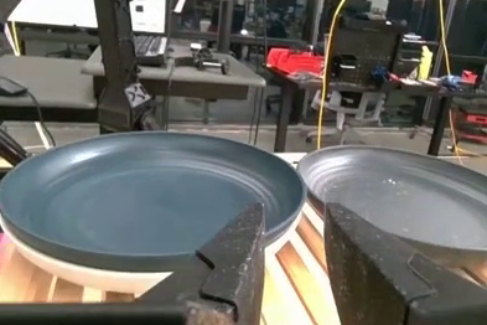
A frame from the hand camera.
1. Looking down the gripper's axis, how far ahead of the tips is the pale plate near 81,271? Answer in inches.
2.4 inches
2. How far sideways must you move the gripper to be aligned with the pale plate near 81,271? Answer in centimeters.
9.6 centimeters to the left
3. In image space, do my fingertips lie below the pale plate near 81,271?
no
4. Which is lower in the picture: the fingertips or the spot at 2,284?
the spot at 2,284
